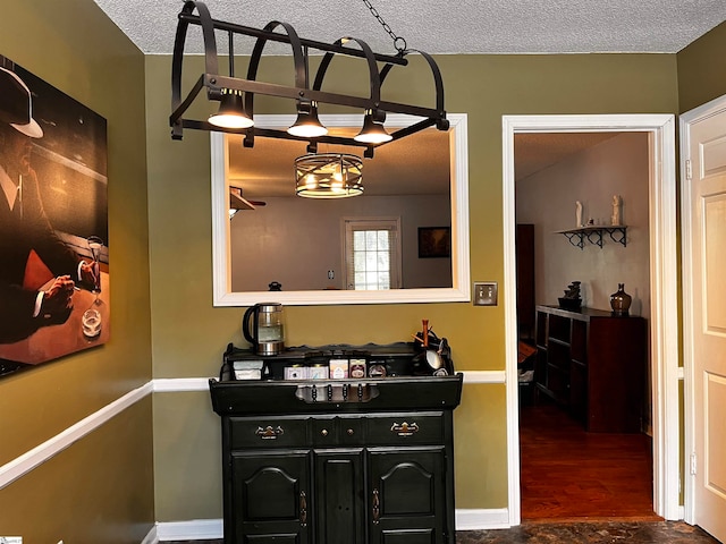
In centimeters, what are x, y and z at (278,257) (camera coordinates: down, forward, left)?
(-22, 840, 134)

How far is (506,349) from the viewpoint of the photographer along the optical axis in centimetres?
281

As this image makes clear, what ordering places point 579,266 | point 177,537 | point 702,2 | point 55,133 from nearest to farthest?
point 55,133 < point 702,2 < point 177,537 < point 579,266

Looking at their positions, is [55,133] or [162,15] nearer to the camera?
[55,133]

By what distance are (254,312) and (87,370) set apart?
2.68 ft

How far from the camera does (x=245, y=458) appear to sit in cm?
239

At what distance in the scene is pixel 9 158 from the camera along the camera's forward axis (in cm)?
151

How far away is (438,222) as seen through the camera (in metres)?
8.53

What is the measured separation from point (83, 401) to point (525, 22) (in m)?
2.48

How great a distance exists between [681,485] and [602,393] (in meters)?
1.54

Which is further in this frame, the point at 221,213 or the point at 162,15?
the point at 221,213

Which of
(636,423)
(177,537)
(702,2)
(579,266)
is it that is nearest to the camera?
(702,2)

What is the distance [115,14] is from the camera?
7.43 ft

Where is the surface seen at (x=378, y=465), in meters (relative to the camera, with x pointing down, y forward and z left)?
(0.88, 2.41, -0.07)

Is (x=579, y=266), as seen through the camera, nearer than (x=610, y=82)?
No

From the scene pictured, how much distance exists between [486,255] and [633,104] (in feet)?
3.68

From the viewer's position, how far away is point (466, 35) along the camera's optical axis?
2.56m

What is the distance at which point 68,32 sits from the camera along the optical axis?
1923mm

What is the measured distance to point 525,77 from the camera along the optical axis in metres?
2.79

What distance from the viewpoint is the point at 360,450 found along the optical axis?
7.91 ft

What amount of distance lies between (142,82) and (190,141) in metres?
0.36

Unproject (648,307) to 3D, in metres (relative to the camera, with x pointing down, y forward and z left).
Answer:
(0.28, 4.17, -2.25)

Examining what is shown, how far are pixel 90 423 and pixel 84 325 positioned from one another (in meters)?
0.39
